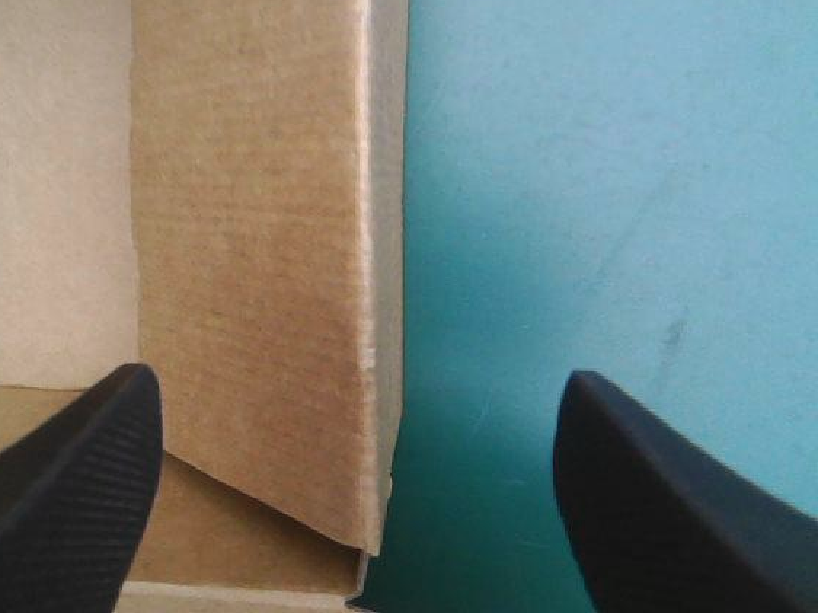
Is the gripper currently to the right of the box at column 95, row 242, so that it must move left? -> Yep
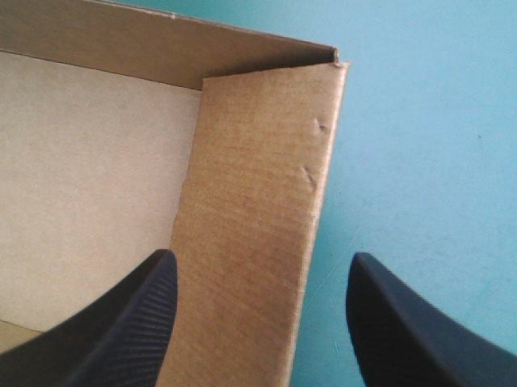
Is the gripper currently to the right of the box at column 148, row 120, so that it must move left? -> Yep
